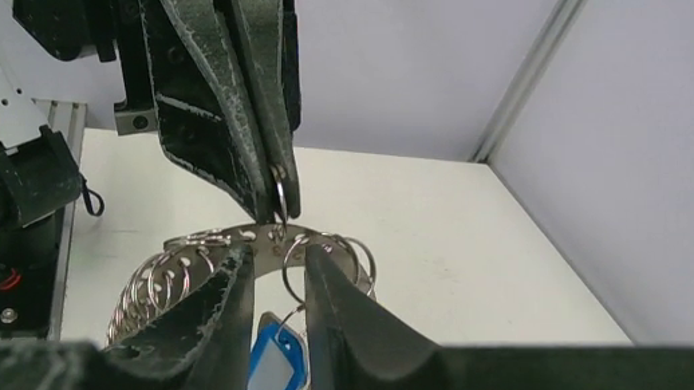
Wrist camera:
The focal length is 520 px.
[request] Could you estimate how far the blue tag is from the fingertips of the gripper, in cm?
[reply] 3.5 cm
